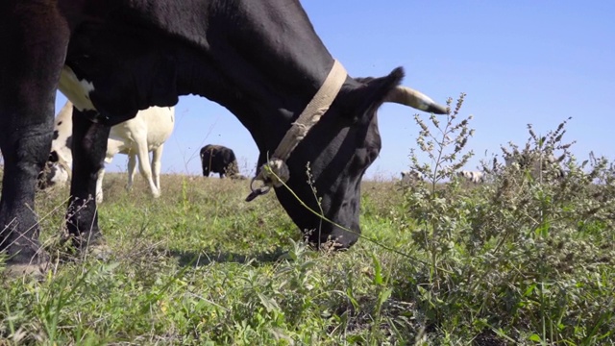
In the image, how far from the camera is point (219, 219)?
5.45 metres

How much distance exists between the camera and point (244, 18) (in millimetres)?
3357

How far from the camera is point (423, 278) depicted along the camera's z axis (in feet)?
7.88

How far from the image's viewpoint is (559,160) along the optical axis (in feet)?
8.47

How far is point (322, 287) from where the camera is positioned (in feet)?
7.92

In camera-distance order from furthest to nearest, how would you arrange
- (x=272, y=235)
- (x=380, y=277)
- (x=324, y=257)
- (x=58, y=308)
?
(x=272, y=235) → (x=324, y=257) → (x=380, y=277) → (x=58, y=308)

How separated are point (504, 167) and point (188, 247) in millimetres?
2253

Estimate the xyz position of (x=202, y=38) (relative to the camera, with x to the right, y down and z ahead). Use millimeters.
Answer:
(-554, -706, 3361)

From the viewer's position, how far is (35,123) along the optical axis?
2793 mm

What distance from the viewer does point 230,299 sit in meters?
2.22

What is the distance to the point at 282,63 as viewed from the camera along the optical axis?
135 inches

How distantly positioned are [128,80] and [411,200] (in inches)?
71.1

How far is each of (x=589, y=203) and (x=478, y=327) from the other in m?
0.64

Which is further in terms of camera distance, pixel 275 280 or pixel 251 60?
pixel 251 60

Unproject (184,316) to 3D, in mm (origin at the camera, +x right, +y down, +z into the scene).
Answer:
(-392, 456, 2027)

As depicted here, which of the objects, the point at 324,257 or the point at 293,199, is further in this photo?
the point at 293,199

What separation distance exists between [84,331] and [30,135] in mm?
1350

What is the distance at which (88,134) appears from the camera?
397 cm

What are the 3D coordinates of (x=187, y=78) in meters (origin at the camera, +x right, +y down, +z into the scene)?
(-0.65, -0.51, 3.46)

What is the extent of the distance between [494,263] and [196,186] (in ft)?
19.8

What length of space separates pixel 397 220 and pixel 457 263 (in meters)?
0.39

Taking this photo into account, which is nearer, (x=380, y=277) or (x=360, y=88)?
(x=380, y=277)

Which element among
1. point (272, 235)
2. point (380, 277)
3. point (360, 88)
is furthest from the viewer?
point (272, 235)
